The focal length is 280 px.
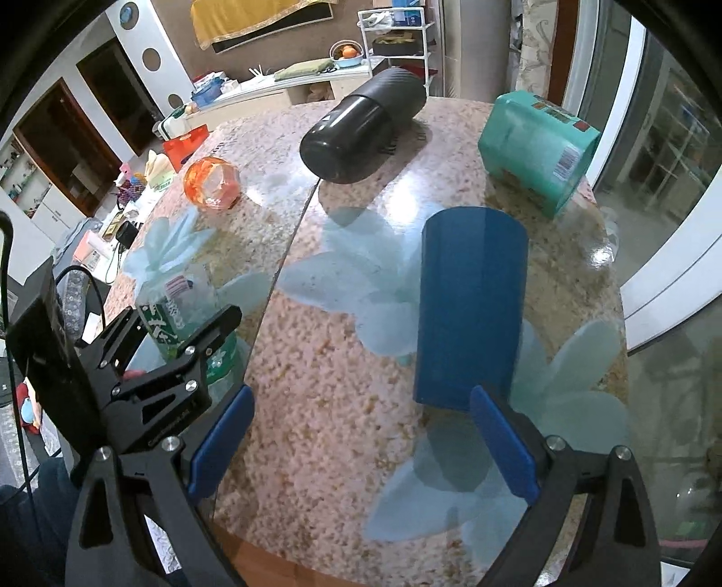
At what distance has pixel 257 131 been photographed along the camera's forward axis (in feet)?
1.224

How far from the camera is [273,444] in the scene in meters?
0.180

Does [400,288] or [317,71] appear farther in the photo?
[317,71]

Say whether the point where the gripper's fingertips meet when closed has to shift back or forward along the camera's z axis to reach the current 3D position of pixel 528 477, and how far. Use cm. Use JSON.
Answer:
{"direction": "back", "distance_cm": 7.0}

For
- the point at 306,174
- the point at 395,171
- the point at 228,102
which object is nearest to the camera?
the point at 395,171

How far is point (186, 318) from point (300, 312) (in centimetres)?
9.4

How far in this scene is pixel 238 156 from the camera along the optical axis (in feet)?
1.139

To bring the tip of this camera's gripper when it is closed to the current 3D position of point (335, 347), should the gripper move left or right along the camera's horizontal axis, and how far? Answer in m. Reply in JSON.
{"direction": "left", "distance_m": 0.022}

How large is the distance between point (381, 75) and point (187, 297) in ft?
1.055

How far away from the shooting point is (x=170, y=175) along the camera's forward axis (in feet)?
2.691

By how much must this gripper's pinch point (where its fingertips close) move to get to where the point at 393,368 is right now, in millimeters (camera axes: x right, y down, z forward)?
(20, 6, 61)

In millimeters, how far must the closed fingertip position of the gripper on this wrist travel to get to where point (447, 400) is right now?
43

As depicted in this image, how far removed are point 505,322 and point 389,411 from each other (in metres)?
0.096

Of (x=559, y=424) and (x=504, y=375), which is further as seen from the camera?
(x=559, y=424)

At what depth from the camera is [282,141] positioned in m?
0.338

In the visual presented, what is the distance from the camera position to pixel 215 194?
0.260m

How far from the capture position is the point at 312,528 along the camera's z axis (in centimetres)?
15.0

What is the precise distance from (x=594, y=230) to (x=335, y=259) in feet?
0.880

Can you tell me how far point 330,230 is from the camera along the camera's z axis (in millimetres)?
249

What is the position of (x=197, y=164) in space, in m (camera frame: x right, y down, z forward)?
(-0.193, -0.167, 0.247)

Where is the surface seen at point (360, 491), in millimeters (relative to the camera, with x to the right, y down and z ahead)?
(-2, 124, 158)

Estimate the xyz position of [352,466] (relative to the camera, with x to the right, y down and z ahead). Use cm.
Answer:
(-0.8, 10.8, 16.7)

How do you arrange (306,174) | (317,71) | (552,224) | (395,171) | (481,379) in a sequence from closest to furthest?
(481,379) → (552,224) → (395,171) → (306,174) → (317,71)

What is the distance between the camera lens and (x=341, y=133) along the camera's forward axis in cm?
21.9

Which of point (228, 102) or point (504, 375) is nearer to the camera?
point (504, 375)

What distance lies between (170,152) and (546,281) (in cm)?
102.3

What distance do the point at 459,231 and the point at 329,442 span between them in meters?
0.160
